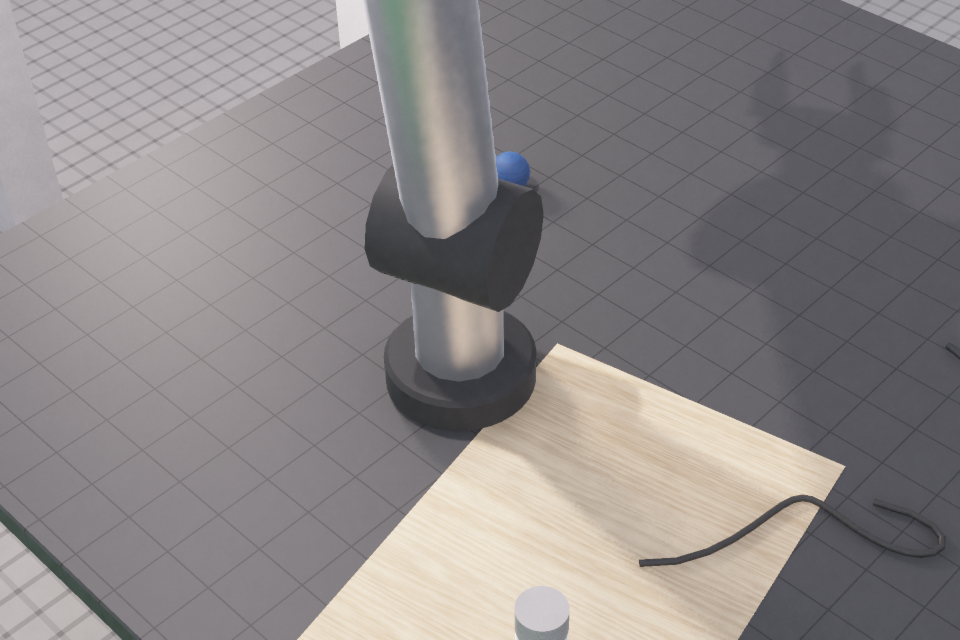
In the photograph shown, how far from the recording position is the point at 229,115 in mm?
1546

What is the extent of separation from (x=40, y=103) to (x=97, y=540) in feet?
6.678

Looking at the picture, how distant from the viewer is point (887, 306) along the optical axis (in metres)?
1.307

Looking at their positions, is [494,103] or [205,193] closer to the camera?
[205,193]

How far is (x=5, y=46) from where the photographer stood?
2.409 m

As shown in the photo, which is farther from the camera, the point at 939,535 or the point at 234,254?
the point at 234,254

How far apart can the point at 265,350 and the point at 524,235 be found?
28.5cm

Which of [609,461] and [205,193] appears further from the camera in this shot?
[205,193]

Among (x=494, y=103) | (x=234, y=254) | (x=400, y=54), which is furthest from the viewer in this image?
(x=494, y=103)

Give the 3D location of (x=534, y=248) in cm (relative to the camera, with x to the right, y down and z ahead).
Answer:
(4.3, -5.6, 115.7)

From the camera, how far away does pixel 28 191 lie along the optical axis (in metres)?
2.584

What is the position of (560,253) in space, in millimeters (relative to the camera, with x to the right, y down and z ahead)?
(75, -62, 1370)

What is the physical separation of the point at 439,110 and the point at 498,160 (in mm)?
426

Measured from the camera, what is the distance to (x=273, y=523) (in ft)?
3.736

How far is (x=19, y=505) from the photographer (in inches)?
45.56

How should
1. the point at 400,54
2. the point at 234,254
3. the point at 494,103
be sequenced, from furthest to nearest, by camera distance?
the point at 494,103 > the point at 234,254 > the point at 400,54

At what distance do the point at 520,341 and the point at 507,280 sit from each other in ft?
0.390

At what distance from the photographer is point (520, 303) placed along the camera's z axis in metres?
1.320

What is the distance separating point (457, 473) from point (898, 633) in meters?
0.355

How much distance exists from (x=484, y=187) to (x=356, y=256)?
328 millimetres

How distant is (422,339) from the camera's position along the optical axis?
1.186 metres

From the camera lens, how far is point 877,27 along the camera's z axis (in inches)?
64.86

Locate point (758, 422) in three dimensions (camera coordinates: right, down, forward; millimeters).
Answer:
(229, 84, 1207)
